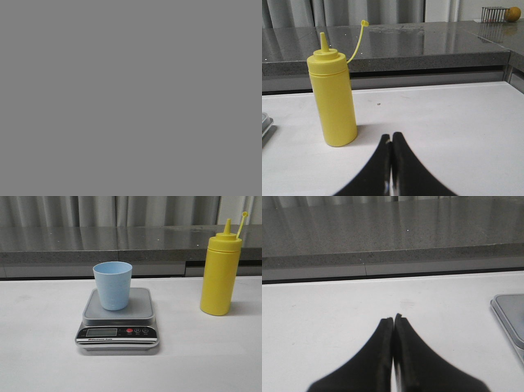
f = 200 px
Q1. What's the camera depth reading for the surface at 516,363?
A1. ~36.0 cm

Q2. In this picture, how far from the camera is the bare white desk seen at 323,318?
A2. ~48.9 cm

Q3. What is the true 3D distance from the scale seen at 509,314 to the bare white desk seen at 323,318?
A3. ~41.5 cm

